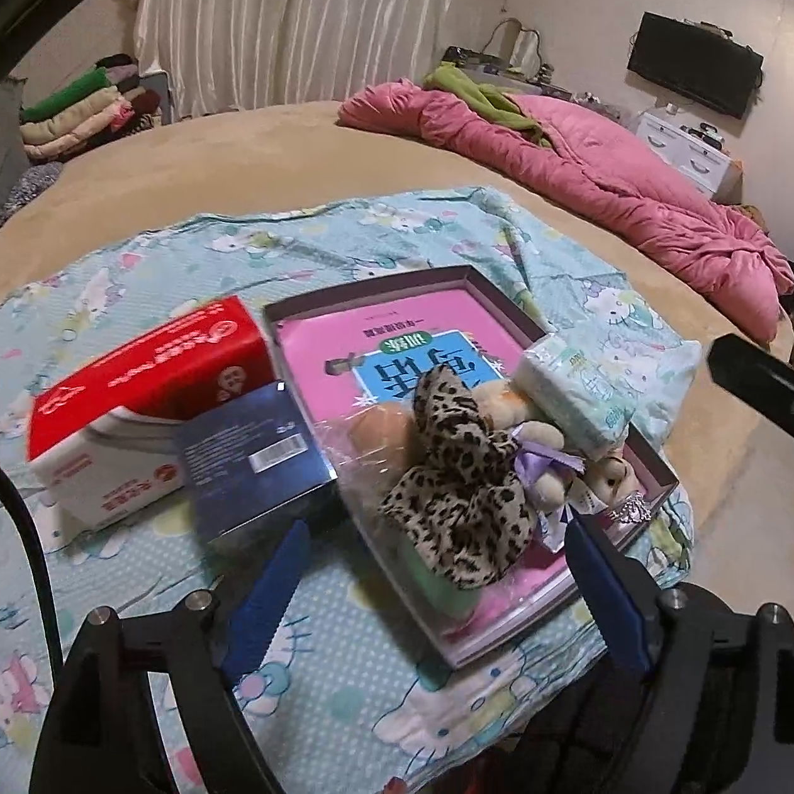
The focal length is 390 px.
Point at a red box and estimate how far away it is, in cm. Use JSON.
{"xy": [120, 423], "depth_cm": 16.3}
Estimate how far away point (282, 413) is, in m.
0.202
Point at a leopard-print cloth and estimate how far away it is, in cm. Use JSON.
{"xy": [459, 505], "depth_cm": 17.7}
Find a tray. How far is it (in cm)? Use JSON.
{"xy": [347, 343], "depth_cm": 32.6}
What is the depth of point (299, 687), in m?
0.166
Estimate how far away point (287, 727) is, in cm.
14.8
